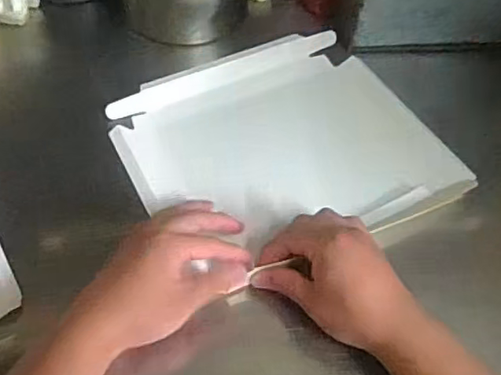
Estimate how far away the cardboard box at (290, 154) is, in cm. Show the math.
Opposite edges: (106, 108), (476, 187)
True size ~ 40.4 cm
Size in the image = sqrt((476 - 106)**2 + (187 - 108)**2) = 378 px
Focal length ~ 560 px
Depth = focal length * true size / size in the image = 560 * 40.4 / 378 = 59.9 cm
